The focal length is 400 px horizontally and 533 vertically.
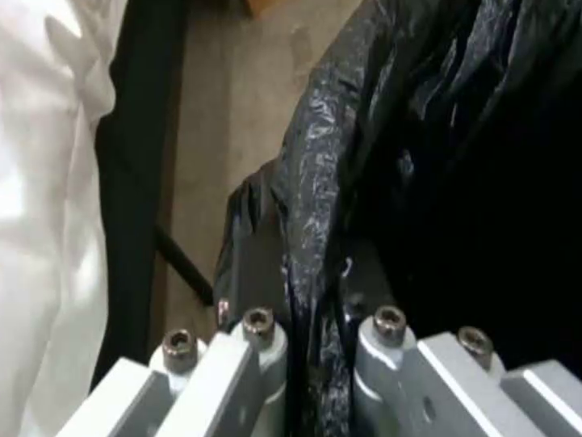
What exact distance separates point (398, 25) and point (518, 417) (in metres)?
0.092

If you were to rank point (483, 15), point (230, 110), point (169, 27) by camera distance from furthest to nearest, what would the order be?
1. point (230, 110)
2. point (169, 27)
3. point (483, 15)

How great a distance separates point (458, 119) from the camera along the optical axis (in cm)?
14.6

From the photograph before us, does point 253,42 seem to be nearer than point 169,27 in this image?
No

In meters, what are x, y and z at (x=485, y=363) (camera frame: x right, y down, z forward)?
(0.040, 0.023, 0.085)

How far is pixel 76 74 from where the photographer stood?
333mm

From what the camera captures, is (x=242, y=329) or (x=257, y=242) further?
(x=257, y=242)

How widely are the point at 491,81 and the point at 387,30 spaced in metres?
0.044

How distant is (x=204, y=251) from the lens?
0.752 meters

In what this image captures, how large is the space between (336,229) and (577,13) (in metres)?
0.104

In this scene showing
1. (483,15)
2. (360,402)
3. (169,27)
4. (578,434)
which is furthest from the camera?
(169,27)

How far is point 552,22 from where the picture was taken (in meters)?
0.139

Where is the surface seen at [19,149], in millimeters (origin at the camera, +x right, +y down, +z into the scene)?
(-178, -34, 245)

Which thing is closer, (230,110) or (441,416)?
(441,416)

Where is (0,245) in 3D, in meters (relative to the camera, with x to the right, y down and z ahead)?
(-0.166, 0.011, 0.211)

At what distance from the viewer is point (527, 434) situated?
0.065 m

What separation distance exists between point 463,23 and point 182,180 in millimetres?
798

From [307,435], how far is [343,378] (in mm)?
14

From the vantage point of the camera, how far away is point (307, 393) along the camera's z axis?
9.5cm

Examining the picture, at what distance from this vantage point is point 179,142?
943 mm

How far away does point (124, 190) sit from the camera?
18.87 inches

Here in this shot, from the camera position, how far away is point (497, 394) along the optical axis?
7.2 centimetres

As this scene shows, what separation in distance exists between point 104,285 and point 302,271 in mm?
235
